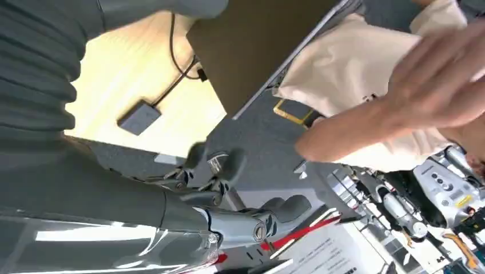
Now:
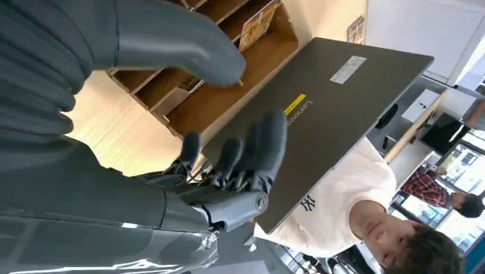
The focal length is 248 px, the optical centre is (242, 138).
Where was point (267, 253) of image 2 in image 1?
[317, 182]
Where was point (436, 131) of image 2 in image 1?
out of view
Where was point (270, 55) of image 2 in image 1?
out of view
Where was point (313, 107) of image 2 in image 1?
out of view
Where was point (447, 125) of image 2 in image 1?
out of view
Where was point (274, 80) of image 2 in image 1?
out of view
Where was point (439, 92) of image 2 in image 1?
out of view
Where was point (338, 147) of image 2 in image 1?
out of view
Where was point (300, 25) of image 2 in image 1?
out of view
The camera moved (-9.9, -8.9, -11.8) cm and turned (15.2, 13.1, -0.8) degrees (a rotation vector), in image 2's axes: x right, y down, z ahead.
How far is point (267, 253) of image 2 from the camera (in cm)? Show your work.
Match in image 1: (317, 182)
Lens distortion: small
Corrected for the turn = (317, 182) rotated by (-15.2, -13.1, 0.8) degrees = (261, 252)
Shift in x = 261 - 267 = -6 px, too small to triangulate
Depth by eye ≈ 345.4 cm
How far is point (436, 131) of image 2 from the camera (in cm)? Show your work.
Match in image 1: out of view, so can't triangulate
Depth by eye ≈ 273.3 cm
